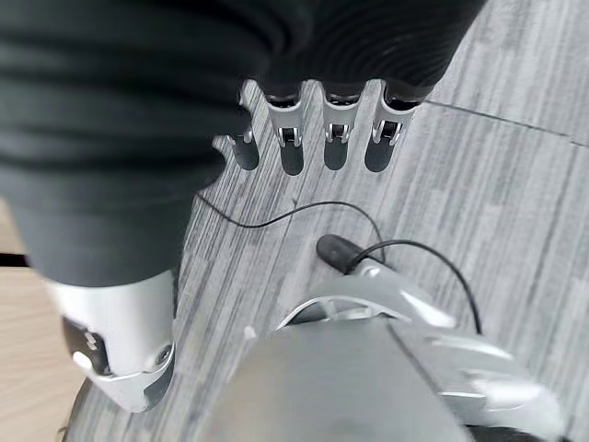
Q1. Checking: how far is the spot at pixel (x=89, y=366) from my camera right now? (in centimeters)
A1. 8.1 cm

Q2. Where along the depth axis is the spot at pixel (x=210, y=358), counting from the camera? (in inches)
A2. 25.4 in

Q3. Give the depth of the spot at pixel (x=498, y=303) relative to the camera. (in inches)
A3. 22.1 in

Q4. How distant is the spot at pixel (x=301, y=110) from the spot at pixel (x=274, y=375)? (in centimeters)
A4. 12.9 cm

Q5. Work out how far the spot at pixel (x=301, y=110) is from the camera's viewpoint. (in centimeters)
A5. 14.7 cm

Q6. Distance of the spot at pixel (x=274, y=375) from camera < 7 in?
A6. Yes

